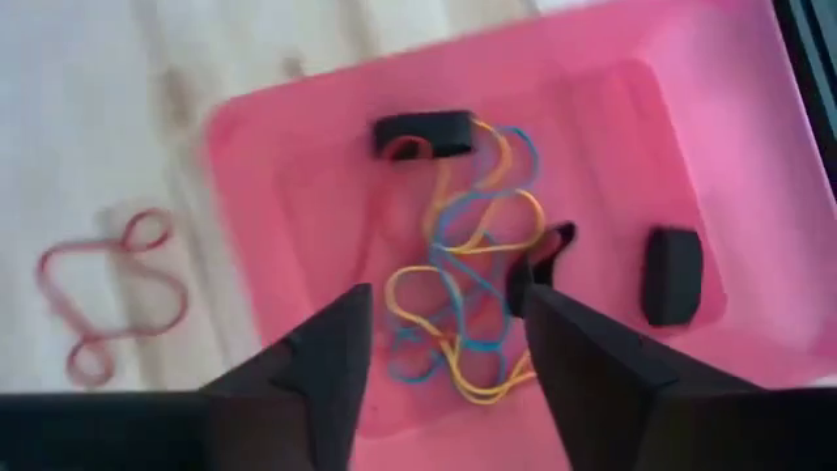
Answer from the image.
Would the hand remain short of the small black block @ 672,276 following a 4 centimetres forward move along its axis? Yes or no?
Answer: Yes.
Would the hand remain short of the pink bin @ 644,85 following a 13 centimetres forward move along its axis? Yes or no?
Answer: Yes.
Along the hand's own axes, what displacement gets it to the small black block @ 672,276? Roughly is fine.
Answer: Right: 13 centimetres, then down: 5 centimetres, then forward: 11 centimetres.
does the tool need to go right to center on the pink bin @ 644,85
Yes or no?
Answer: Yes.
